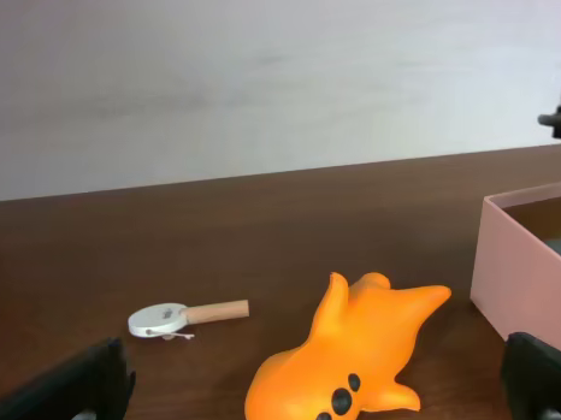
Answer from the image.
Question: Suppose the tan wooden handle at pixel [226, 311] were placed in the orange toy at pixel [323, 380]'s spot. Would it appear larger in the camera image than it does now? Format: JSON
Answer: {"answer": "yes"}

Question: Suppose the orange toy at pixel [323, 380] got nudged directly toward the tan wooden handle at pixel [226, 311]. Would it move to the right or left in the image? Format: JSON
Answer: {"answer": "left"}

Question: Placing cropped thumbnails of the orange toy at pixel [323, 380] and the tan wooden handle at pixel [226, 311] side by side in their original left-to-right order, which would be at the left end, the tan wooden handle at pixel [226, 311] or the orange toy at pixel [323, 380]? Format: JSON
Answer: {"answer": "the tan wooden handle"}

